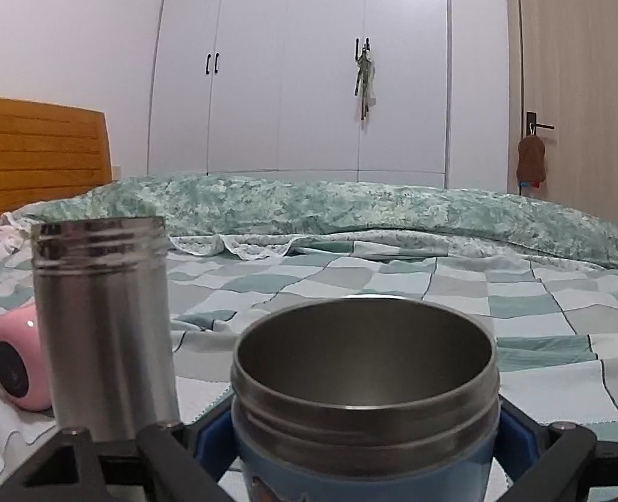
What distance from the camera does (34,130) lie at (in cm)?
163.6

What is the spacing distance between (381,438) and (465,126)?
2.189 metres

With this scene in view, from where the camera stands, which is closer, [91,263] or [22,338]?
[91,263]

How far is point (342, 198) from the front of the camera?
1081mm

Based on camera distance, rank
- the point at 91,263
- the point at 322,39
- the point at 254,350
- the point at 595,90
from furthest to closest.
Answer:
1. the point at 322,39
2. the point at 595,90
3. the point at 91,263
4. the point at 254,350

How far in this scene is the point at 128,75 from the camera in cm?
231.9

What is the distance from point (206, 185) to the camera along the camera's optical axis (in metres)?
1.334

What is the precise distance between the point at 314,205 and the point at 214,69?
1.718m

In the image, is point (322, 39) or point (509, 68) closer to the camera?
point (509, 68)

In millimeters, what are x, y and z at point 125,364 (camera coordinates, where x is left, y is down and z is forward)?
(73, 42, 160)

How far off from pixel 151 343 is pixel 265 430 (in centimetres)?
9.4

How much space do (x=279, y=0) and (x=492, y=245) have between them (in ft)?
6.662

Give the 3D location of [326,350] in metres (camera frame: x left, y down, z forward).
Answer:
(-0.005, 0.032, 0.141)

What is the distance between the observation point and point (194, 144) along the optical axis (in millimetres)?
2473

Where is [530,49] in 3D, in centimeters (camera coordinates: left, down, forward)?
(-107.9, -106.8, 188.3)

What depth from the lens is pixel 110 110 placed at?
221.7cm

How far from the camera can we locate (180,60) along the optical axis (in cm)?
245.3

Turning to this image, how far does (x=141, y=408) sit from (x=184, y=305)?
44.1 cm

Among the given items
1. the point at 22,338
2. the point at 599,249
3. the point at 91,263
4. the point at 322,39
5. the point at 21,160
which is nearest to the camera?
the point at 91,263

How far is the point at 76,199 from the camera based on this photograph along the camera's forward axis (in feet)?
4.485

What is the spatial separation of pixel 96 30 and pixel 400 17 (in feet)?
5.308

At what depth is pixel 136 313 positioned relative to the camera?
0.537 feet

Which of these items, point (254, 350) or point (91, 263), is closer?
point (254, 350)
